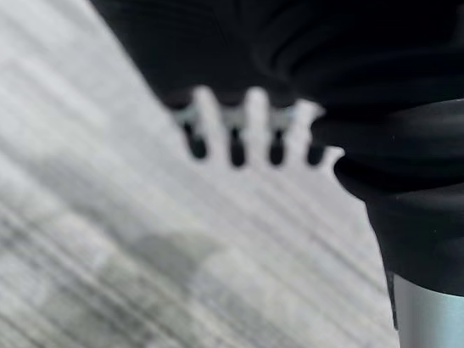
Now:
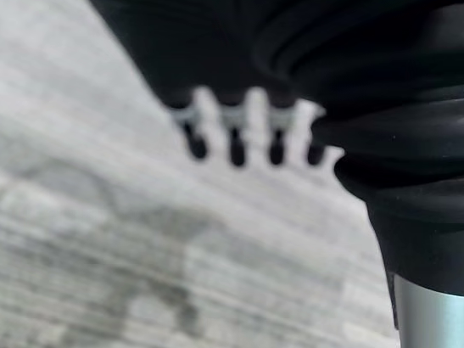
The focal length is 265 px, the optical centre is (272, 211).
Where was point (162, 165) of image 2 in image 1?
[232, 248]
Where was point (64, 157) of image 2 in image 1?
[155, 228]
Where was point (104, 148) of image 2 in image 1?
[189, 225]
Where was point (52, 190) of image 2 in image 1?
[137, 257]
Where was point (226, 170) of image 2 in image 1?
[289, 261]
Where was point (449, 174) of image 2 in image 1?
on the gripper
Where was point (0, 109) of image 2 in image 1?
[119, 180]
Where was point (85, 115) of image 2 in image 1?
[181, 194]
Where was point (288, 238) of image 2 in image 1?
out of view
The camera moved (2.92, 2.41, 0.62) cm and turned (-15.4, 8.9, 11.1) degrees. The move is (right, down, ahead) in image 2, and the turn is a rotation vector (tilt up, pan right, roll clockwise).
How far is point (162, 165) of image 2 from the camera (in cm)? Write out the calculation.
Match in image 1: (232, 248)
Lens distortion: small
Without the rotation = (232, 248) rotated by (15.4, -8.9, -11.1) degrees = (190, 188)
Shift in x = 190 - 162 = 28 px
Pixels from centre = 190 - 272 = -82 px
Depth = (focal length * move right - pixels from centre * move ahead) / shift = (265 * 2.92 - (-82) * 0.62) / 28 = (773.8 - (-50.84)) / 28 = 824.64 / 28 = 29.5 cm
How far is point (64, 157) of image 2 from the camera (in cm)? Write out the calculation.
Match in image 1: (155, 228)
Lens distortion: small
Without the rotation = (155, 228) rotated by (15.4, -8.9, -11.1) degrees = (100, 184)
Shift in x = 100 - 64 = 36 px
Pixels from centre = 100 - 272 = -172 px
Depth = (focal length * move right - pixels from centre * move ahead) / shift = (265 * 2.92 - (-172) * 0.62) / 36 = (773.8 - (-106.64)) / 36 = 880.44 / 36 = 24.5 cm
